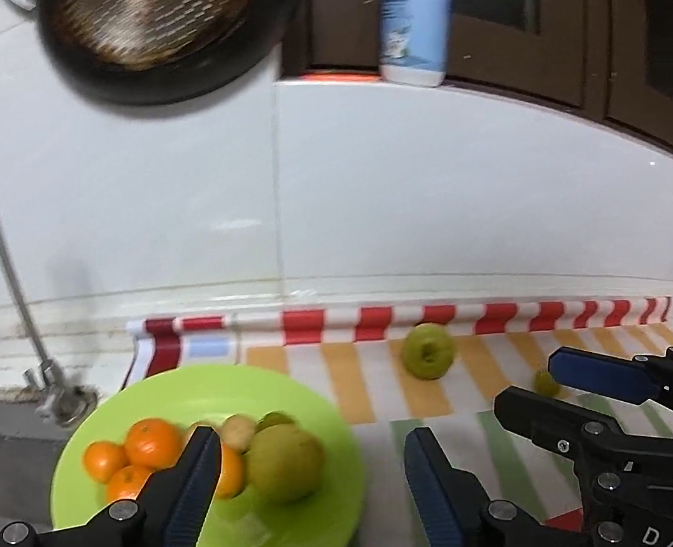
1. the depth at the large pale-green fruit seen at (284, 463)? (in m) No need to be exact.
The z-distance from the camera to the large pale-green fruit seen at (284, 463) is 0.20 m.
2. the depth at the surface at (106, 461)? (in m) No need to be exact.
The z-distance from the camera to the surface at (106, 461) is 0.20 m.
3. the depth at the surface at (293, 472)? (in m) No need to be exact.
The z-distance from the camera to the surface at (293, 472) is 0.20 m.
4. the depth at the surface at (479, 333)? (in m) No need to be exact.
The z-distance from the camera to the surface at (479, 333) is 0.41 m.
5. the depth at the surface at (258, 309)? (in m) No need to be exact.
The z-distance from the camera to the surface at (258, 309) is 0.36 m.
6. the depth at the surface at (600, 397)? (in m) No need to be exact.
The z-distance from the camera to the surface at (600, 397) is 0.32 m.
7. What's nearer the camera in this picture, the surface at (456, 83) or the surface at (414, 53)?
In this photo, of the surface at (456, 83) and the surface at (414, 53), the one closer to the camera is the surface at (414, 53).
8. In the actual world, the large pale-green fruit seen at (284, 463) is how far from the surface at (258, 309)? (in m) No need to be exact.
Measured point to point, the large pale-green fruit seen at (284, 463) and the surface at (258, 309) are 0.18 m apart.
